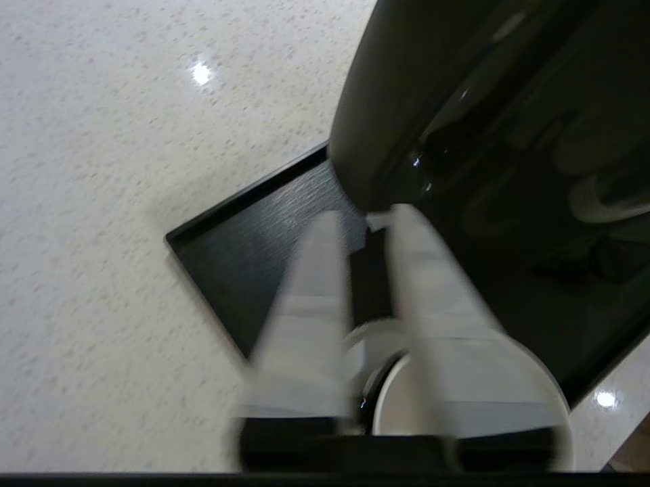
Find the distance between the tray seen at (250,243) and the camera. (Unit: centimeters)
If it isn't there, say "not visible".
30.0 cm.
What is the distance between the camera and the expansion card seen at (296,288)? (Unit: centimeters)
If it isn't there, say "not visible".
not visible
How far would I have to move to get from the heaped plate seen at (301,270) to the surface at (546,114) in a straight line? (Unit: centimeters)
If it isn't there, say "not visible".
not visible
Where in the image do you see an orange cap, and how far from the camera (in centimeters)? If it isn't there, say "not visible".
not visible
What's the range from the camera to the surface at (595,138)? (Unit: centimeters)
The depth is 15.3 cm.
